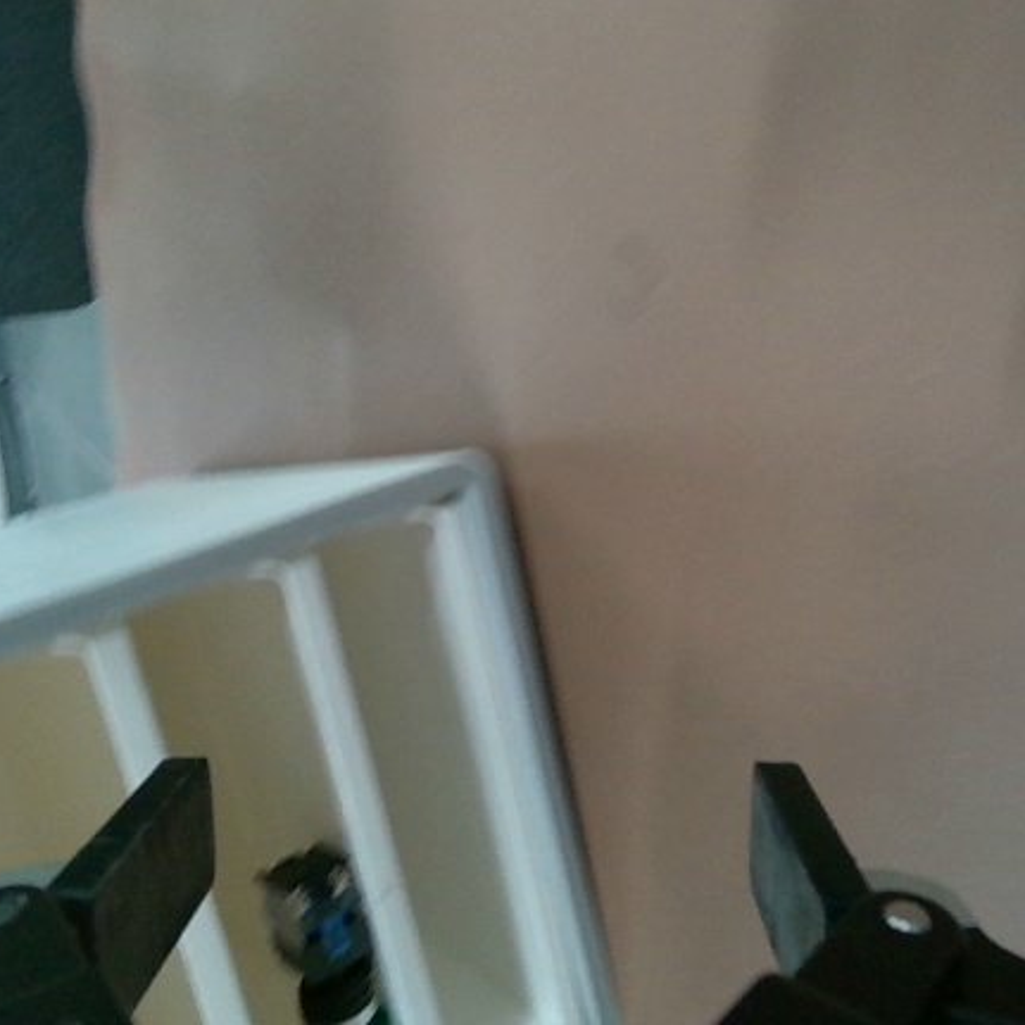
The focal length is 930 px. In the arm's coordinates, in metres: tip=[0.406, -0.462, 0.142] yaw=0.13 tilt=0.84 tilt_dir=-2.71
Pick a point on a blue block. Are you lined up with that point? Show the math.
Blue block: at (315, 931)
Going straight down, the gripper lands at: (886, 565)
Gap right in the picture ≈ -0.170 m
Gap up in the picture ≈ -0.179 m
Picture right, in the arm's axes = (cos(yaw), sin(yaw)) = (cos(0.13), sin(0.13)) = (0.992, 0.130)
Picture up, in the arm's axes = (-sin(yaw), cos(yaw)) = (-0.130, 0.992)
Move = gap right × picture right + gap up × picture up = -0.170 × (0.992, 0.130) + (-0.179) × (-0.130, 0.992) = (-0.145, -0.200) m
New position = tip + move = (0.406, -0.462) + (-0.145, -0.200) = (0.261, -0.662) m
Length of the move = √((-0.145)² + (-0.200)²) = 0.247 m
Lined up (within 0.02 m)? 0.247 ≥ 0.02, so no
